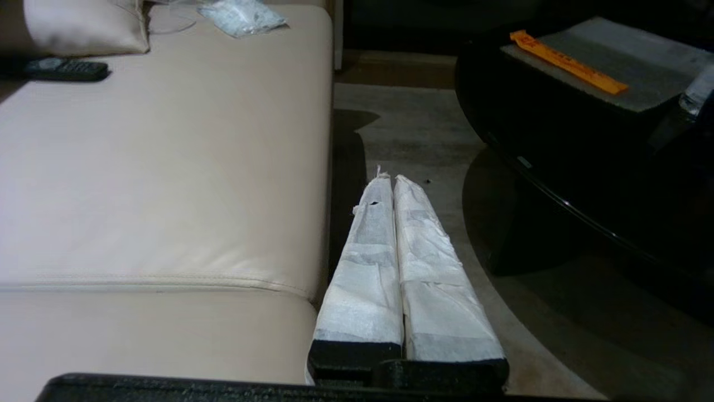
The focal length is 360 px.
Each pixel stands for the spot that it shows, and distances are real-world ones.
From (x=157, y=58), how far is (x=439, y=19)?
55.30 inches

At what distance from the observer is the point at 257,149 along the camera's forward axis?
492 mm

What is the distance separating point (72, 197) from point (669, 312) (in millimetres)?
1192

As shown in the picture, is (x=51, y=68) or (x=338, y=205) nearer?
(x=51, y=68)

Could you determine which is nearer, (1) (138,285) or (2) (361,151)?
(1) (138,285)

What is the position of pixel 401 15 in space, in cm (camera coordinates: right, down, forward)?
(20.8, -89.0, 166.2)

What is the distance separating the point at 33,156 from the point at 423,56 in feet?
5.247

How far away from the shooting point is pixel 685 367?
76.5 cm

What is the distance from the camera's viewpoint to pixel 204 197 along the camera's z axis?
42.7cm

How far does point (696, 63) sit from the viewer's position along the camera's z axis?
803 millimetres

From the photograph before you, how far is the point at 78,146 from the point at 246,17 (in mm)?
439

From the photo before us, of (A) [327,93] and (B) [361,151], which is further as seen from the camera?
(B) [361,151]

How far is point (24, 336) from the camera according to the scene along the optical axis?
30.9 centimetres

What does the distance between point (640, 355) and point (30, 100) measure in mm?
1234

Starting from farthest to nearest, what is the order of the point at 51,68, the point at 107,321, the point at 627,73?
the point at 627,73, the point at 51,68, the point at 107,321

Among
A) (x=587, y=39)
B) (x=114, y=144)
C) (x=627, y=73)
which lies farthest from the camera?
(x=587, y=39)

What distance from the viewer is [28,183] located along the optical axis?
43.1cm

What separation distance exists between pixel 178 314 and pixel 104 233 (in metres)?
0.143

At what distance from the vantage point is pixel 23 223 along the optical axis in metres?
0.393

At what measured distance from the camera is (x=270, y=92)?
23.07 inches

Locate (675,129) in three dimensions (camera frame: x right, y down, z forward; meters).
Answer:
(0.551, -0.134, 0.616)

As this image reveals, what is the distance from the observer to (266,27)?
2.417ft

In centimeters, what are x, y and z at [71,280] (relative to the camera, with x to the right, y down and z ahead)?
(-28.1, 7.2, 35.1)
